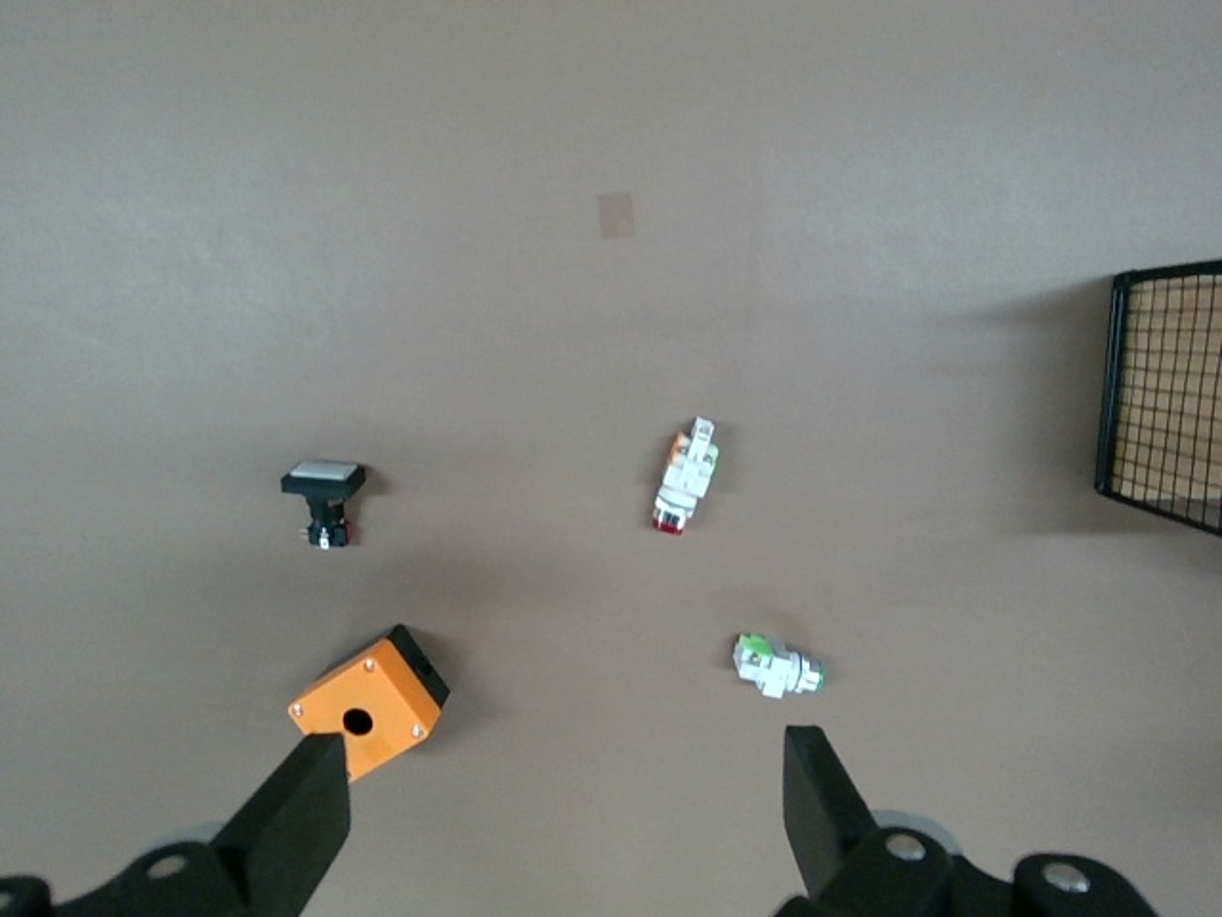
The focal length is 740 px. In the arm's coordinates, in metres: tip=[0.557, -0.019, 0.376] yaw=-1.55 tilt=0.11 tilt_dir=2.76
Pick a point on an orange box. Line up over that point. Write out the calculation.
Orange box: pixel (379, 698)
Going straight down, the gripper lands at: (626, 452)
Error right in the picture ≈ -0.172 m
Error up in the picture ≈ -0.159 m
Picture right, in the arm's axes = (cos(yaw), sin(yaw)) = (cos(-1.55), sin(-1.55)) = (0.021, -1.000)
Picture up, in the arm's axes = (-sin(yaw), cos(yaw)) = (1.000, 0.021)
Move = error right * picture right + error up * picture up = -0.172 * (0.021, -1.000) + (-0.159) * (1.000, 0.021) = (-0.163, 0.169) m
New position = tip + move = (0.557, -0.019) + (-0.163, 0.169) = (0.394, 0.150) m
Distance to move = sqrt((-0.163)^2 + 0.169^2) = 0.235 m
Lined up before moving (within 0.02 m)? 0.235 >= 0.02, so no
